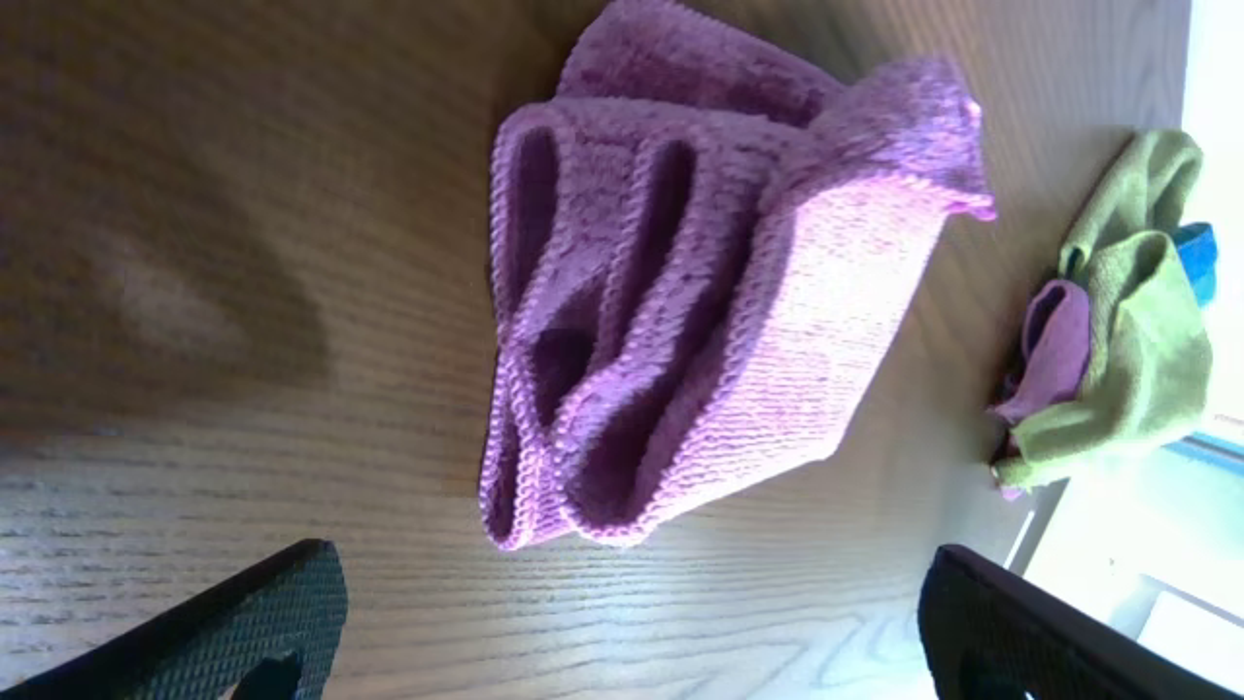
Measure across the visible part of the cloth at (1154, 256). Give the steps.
True size ≈ 26.5 cm
Edge pixels: (1092, 461), (1190, 139)
Size in the image = √((1190 − 1092)² + (461 − 139)²) = 337 px
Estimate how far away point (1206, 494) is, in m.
2.456
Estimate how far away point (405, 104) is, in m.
0.112
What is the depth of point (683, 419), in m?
0.122
